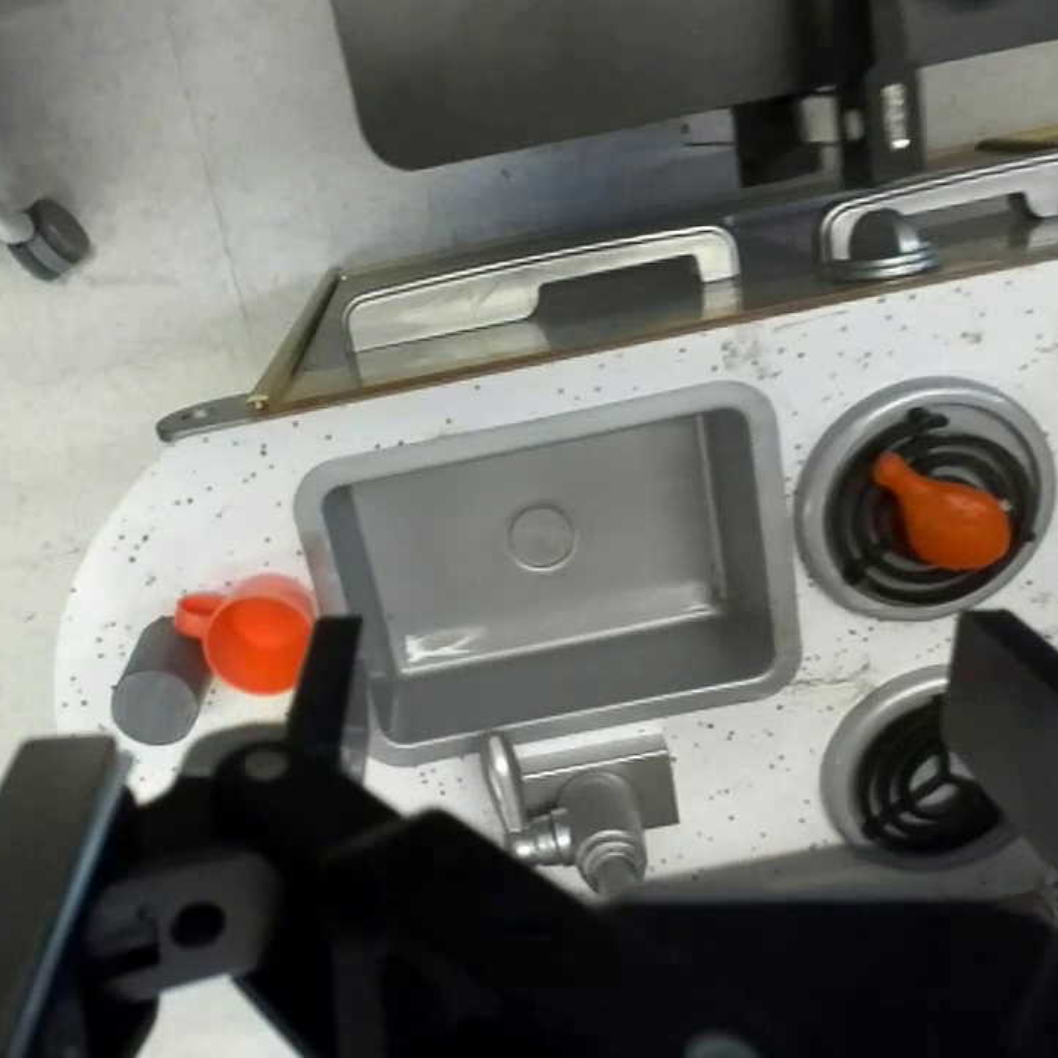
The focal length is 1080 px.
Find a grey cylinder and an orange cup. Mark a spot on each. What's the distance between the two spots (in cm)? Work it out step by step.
Grey cylinder: at (163, 685), depth ≈ 51.7 cm
Orange cup: at (249, 622), depth ≈ 53.7 cm
Offset in the image plane ≈ 4.6 cm
Depth offset = 53.7 - 51.7 = 2.0 cm
Distance = √(offset in the image plane² + depth offset²) = √(4.6² + 2.0²) = 5.0 cm
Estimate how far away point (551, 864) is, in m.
0.617
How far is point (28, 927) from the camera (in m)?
0.089
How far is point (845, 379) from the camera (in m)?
0.531
